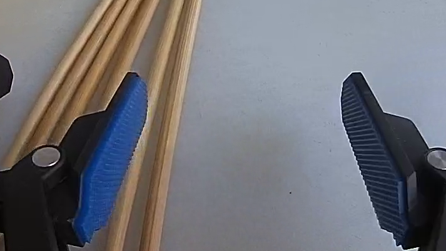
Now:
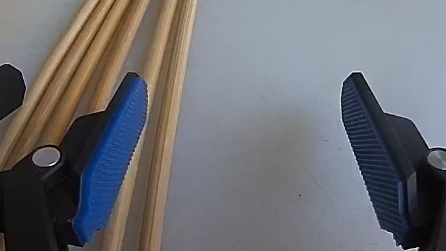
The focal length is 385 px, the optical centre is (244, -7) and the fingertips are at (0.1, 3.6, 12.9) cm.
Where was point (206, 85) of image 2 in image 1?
[208, 87]
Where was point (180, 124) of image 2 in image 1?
[182, 125]
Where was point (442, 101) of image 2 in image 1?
[430, 106]
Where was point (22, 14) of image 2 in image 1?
[34, 21]
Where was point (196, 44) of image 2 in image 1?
[199, 49]
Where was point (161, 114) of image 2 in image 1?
[163, 115]
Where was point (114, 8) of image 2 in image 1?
[122, 15]
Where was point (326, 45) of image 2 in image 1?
[322, 49]
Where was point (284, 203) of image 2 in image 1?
[279, 199]
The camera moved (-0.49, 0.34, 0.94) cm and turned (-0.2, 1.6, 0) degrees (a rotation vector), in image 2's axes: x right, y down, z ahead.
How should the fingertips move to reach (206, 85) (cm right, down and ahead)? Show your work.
In image 1: (208, 87)
Lens distortion: small
Corrected for the turn = (208, 87) rotated by (0.2, -1.6, 0) degrees = (197, 86)
Shift in x = 197 − 206 = -9 px, too small to triangulate
Depth ≈ 14.7 cm
Right of the camera = (x − centre x) × depth ÷ focal length = (206 − 244) × 14.7 ÷ 385 = -1.5 cm
Down from the camera = (y − centre y) × depth ÷ focal length = (85 − (-7)) × 14.7 ÷ 385 = 3.5 cm
Offset = (right, down, depth) − fingertips = (-1.5, 3.5, 14.7) − (0.1, 3.6, 12.9) = (-1.6, -0.1, 1.8) cm
Between the fingers? no
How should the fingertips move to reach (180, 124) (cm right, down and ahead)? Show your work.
In image 1: (182, 125)
Lens distortion: small
Corrected for the turn = (182, 125) rotated by (0.2, -1.6, 0) degrees = (171, 124)
Shift in x = 171 − 180 = -9 px, too small to triangulate
Depth ≈ 13.6 cm
Right of the camera ≈ -2.4 cm
Down from the camera ≈ 4.9 cm
Offset = (right, down, depth) − fingertips = (-2.4, 4.9, 13.6) − (0.1, 3.6, 12.9) = (-2.5, 1.3, 0.7) cm
Between the fingers? maybe
